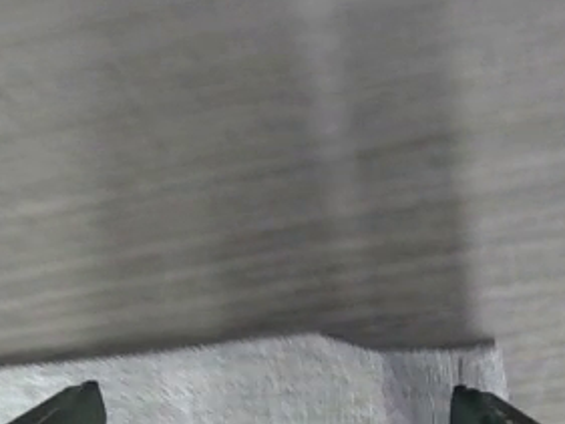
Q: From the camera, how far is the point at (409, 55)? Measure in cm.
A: Depth: 16.7 cm.
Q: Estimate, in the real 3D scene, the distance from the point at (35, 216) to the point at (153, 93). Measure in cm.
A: Close to 3.8 cm.
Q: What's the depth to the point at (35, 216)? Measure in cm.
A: The point at (35, 216) sits about 17.6 cm away.
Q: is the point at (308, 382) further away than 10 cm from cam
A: Yes
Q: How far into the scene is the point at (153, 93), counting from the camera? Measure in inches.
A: 6.7 in or so.
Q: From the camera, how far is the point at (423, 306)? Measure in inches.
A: Approximately 6.8 in.
